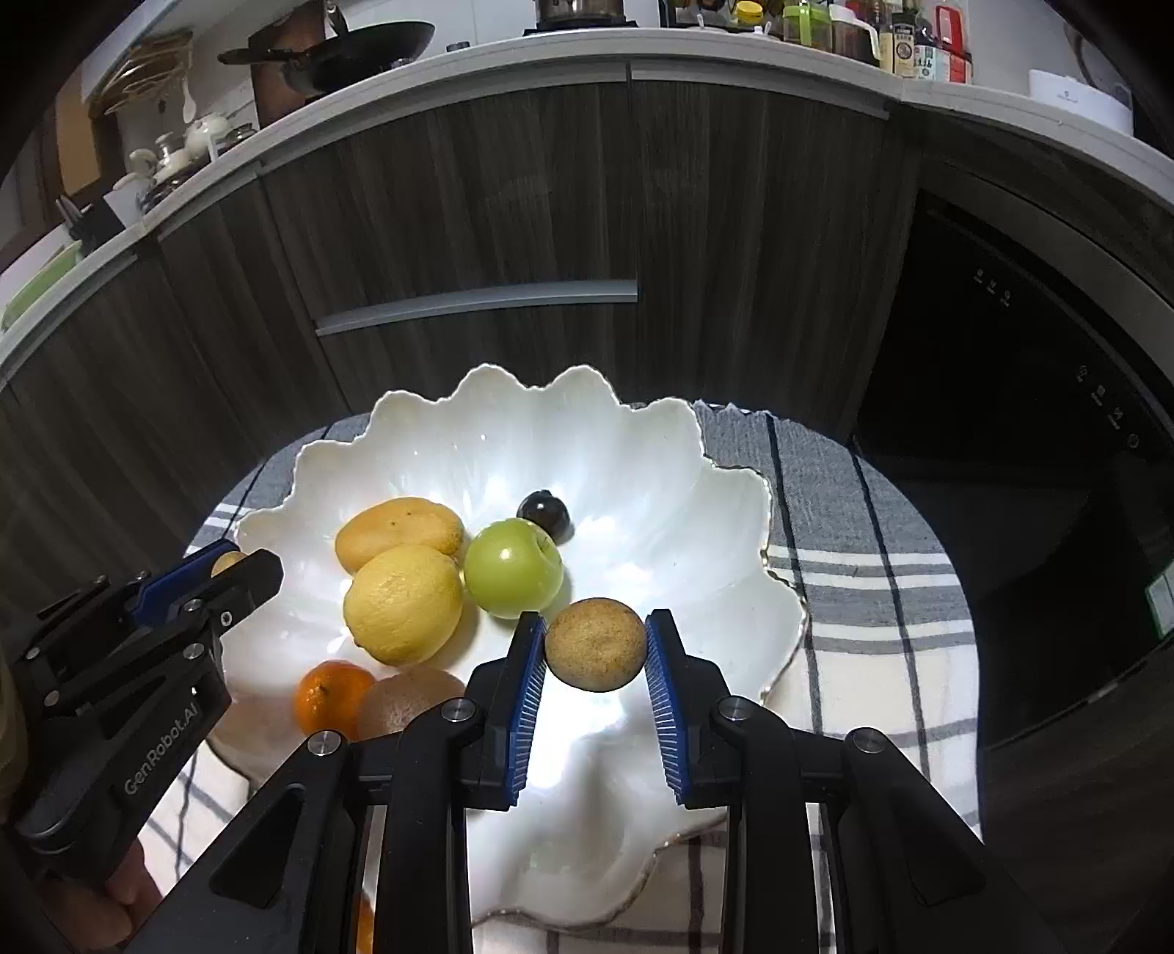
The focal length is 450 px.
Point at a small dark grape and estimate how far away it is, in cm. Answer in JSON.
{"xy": [540, 508], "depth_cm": 24.3}
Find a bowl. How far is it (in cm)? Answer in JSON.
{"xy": [674, 531], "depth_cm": 22.6}
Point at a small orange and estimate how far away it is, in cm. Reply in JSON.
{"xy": [328, 693], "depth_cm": 16.3}
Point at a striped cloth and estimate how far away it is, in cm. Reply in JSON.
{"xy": [886, 657], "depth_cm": 19.8}
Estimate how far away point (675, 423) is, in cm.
22.7
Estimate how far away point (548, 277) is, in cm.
61.5
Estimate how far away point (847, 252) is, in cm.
51.9
